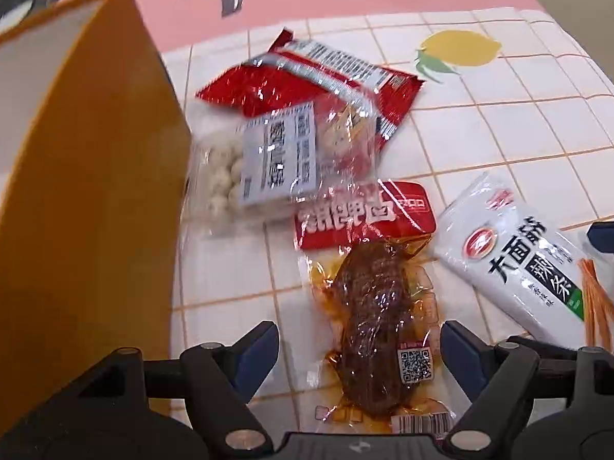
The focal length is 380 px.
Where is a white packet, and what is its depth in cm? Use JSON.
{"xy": [564, 294], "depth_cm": 16.8}
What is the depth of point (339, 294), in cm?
16.3
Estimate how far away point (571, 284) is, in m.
0.170
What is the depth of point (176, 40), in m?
0.265
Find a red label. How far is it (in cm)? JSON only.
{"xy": [344, 220], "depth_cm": 17.7}
